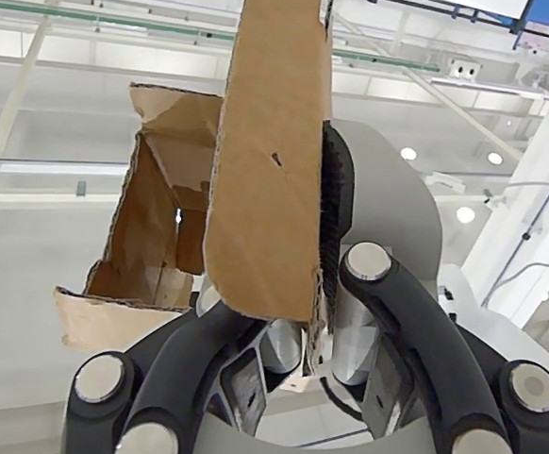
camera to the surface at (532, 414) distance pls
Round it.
Somewhere near 7 centimetres.
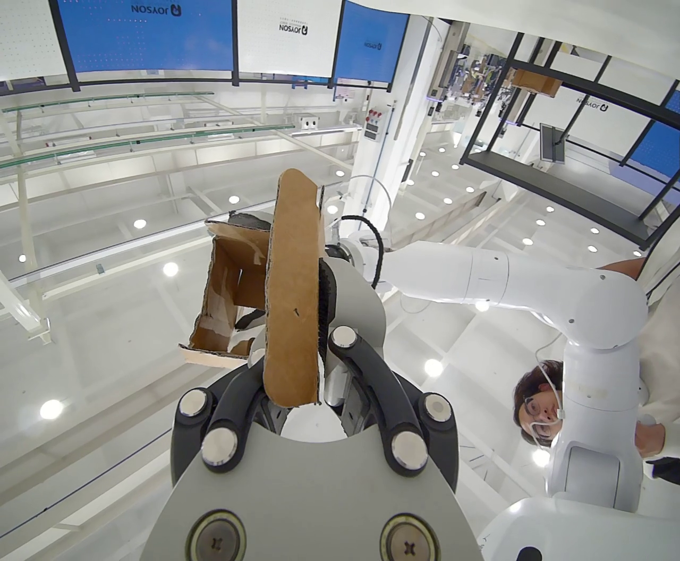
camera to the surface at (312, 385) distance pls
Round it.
Somewhere near 8 centimetres.
